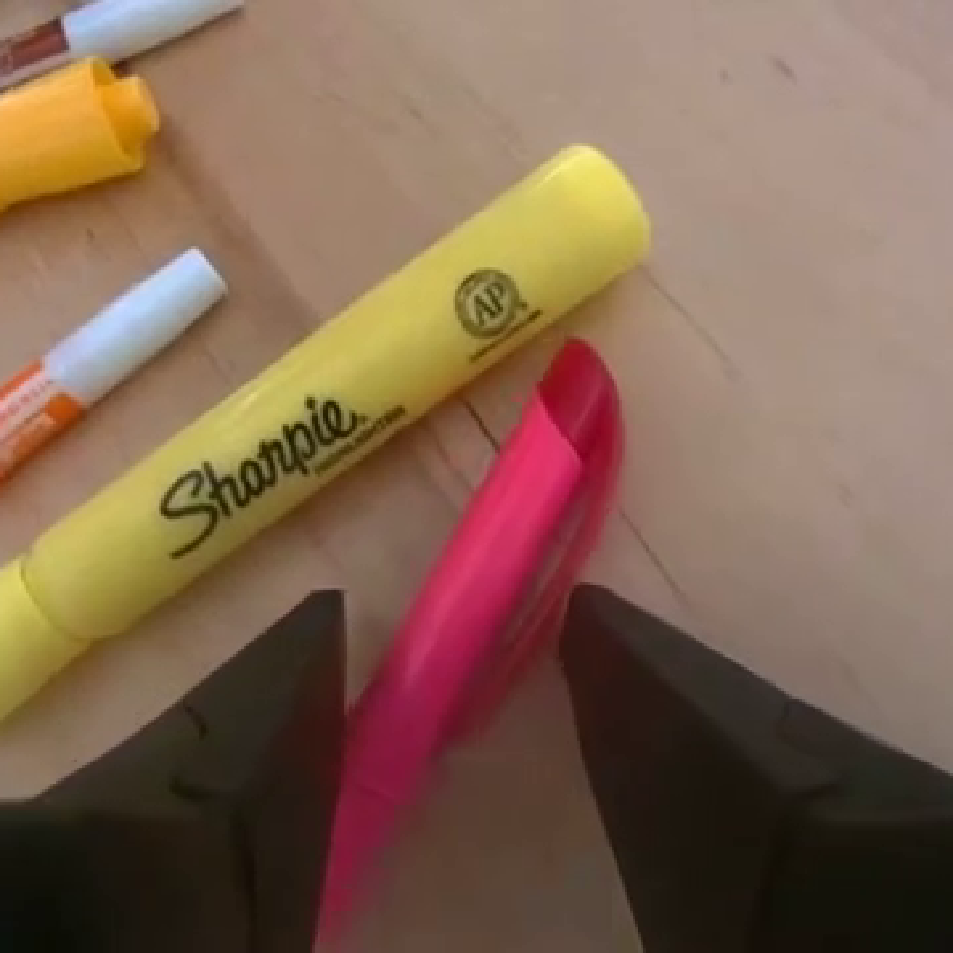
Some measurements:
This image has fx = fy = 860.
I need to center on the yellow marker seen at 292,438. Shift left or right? Left
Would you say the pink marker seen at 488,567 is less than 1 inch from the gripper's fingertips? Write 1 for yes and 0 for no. 1
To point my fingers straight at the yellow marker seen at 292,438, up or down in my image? Up
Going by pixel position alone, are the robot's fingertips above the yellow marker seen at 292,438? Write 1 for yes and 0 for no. 0
